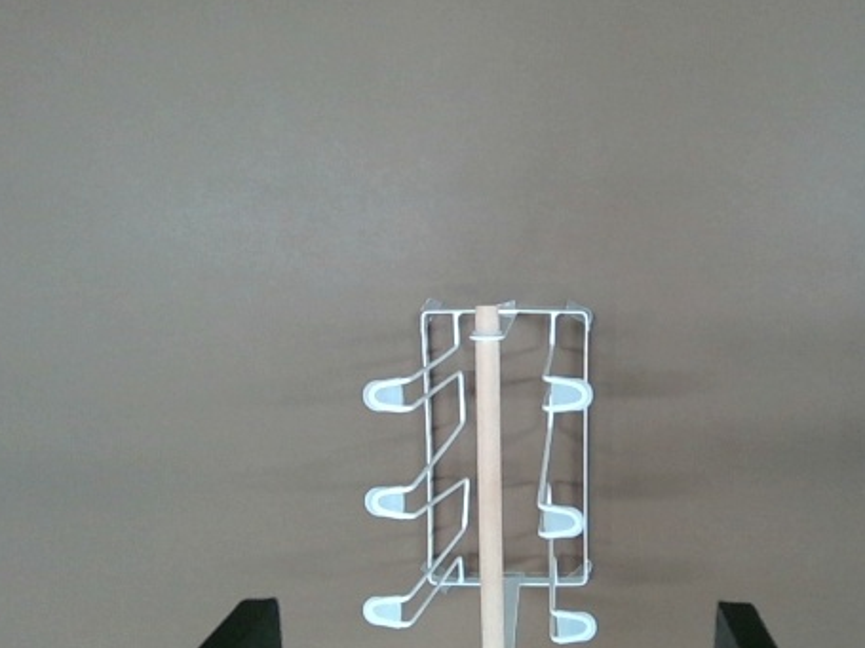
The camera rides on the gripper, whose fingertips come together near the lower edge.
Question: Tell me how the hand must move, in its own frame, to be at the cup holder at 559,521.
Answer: right: 1.9 centimeters, down: 5.6 centimeters, forward: 27.9 centimeters

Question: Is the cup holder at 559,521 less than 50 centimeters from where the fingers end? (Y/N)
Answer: Y

